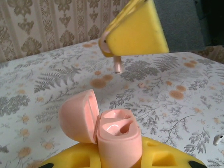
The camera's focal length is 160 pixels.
Which one's nearer, the spot at pixel [177, 107] or the salmon-pink clamshell charging case located at [118, 141]? Reply in plain English. Answer: Looking at the spot at pixel [177, 107] and the salmon-pink clamshell charging case located at [118, 141], the camera sits closer to the salmon-pink clamshell charging case located at [118, 141].
Is the spot at pixel [16, 140] more in the foreground than the spot at pixel [141, 62]? Answer: Yes
Along the camera's optical axis, how much farther is the spot at pixel [45, 157] than the spot at pixel [191, 9]? Reply in plain English. Answer: The front-to-back separation from the spot at pixel [191, 9] back to the spot at pixel [45, 157] is 162 mm.
Tell me which of the spot at pixel [130, 107] and the spot at pixel [87, 67] sits nearer to the lens. Reply in plain English. Answer: Of the spot at pixel [87, 67] and the spot at pixel [130, 107], the one nearer the lens is the spot at pixel [130, 107].
Calculate the distance from the spot at pixel [130, 107] to the spot at pixel [141, 62]. Reply in plain English. Answer: The real-world distance between the spot at pixel [130, 107] and the spot at pixel [141, 62] is approximately 246 mm.
what is distance between the spot at pixel [87, 67] and the salmon-pink clamshell charging case located at [118, 141]
Reply in plain English. Answer: The distance separating the spot at pixel [87, 67] and the salmon-pink clamshell charging case located at [118, 141] is roughly 458 mm.
